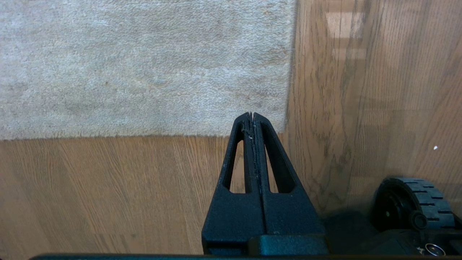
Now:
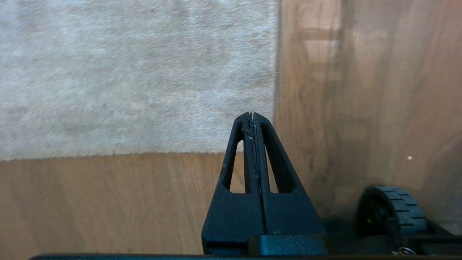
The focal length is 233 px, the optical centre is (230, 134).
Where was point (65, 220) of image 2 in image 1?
[69, 203]
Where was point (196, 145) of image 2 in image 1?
[203, 127]
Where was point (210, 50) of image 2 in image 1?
[220, 23]
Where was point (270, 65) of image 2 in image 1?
[286, 40]
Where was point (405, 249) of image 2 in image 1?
[432, 245]
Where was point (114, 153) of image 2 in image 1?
[117, 134]
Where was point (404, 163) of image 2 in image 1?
[429, 153]
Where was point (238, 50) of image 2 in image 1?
[251, 23]
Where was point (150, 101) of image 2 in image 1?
[155, 79]
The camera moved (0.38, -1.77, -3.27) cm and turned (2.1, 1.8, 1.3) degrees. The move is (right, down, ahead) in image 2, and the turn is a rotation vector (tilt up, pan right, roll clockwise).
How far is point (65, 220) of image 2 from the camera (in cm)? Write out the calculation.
Match in image 1: (69, 203)
Lens distortion: small
Corrected for the turn = (69, 203) rotated by (-2.1, -1.8, -1.3) degrees = (58, 218)
Parallax in x = 58 - 65 = -7 px, too small to triangulate
Depth by eye: about 60.7 cm
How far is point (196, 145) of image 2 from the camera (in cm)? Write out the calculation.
Match in image 1: (203, 127)
Lens distortion: small
Corrected for the turn = (203, 127) rotated by (-2.1, -1.8, -1.3) degrees = (196, 136)
Parallax in y = 136 - 145 = -9 px, too small to triangulate
Depth by eye: about 49.0 cm
